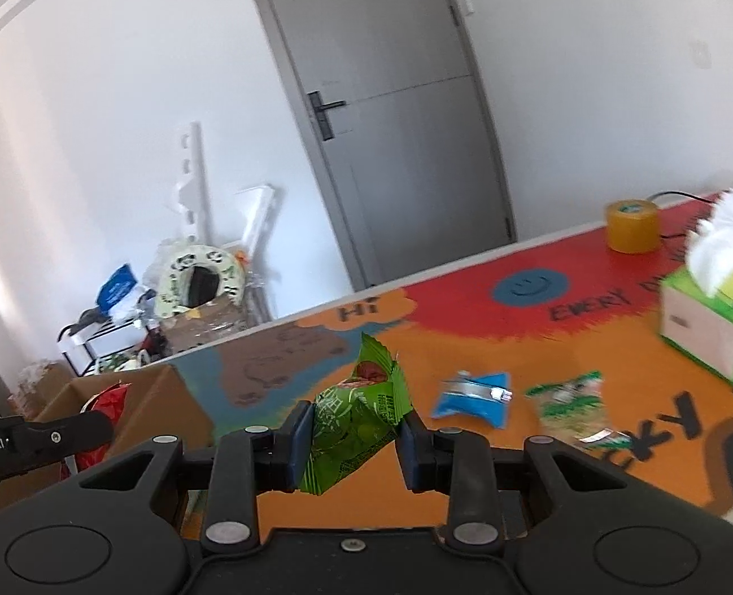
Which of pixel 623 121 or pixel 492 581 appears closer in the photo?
pixel 492 581

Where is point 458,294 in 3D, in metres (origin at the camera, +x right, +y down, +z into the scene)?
(0.112, -0.004, 0.508)

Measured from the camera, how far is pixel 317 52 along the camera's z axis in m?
1.65

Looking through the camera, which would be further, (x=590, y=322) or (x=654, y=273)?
(x=654, y=273)

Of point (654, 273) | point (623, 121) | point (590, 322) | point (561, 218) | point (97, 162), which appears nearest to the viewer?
point (590, 322)

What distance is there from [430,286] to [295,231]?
148.3 centimetres

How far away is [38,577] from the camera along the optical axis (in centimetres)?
3.4

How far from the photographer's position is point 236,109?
1704 millimetres

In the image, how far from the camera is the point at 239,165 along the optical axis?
1803 mm

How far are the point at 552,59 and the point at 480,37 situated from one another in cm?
58.5

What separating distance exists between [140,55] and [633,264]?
2070 millimetres

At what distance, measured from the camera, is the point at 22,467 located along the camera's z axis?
0.366 ft

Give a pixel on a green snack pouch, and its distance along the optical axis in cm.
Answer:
[357, 419], 12.7 cm

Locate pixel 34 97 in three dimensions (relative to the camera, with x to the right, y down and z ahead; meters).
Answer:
(-1.712, -1.069, 1.506)

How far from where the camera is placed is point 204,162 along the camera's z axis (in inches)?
70.00

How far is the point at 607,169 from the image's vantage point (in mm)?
1050

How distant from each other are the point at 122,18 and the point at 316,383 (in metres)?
2.07

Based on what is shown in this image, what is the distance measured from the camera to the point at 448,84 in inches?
68.74
